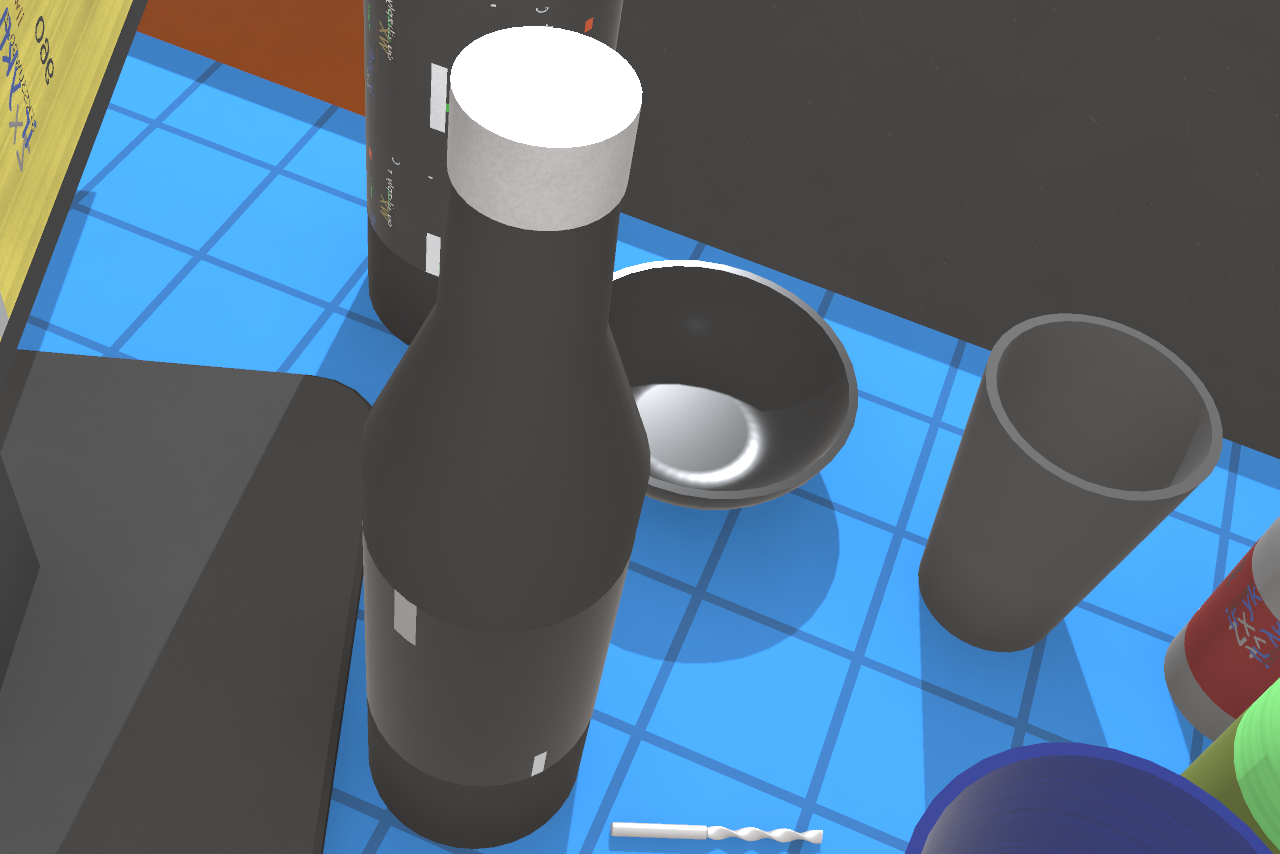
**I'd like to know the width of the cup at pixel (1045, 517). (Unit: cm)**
Just about 6.0 centimeters.

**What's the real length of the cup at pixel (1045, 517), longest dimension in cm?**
Best guess, 10.7 centimeters.

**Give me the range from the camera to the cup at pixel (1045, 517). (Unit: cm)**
It's about 37.5 centimeters away.

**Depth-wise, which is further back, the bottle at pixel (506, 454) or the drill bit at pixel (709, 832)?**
The drill bit, it's more distant.

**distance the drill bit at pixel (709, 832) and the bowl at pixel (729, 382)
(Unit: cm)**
~16.6 centimeters

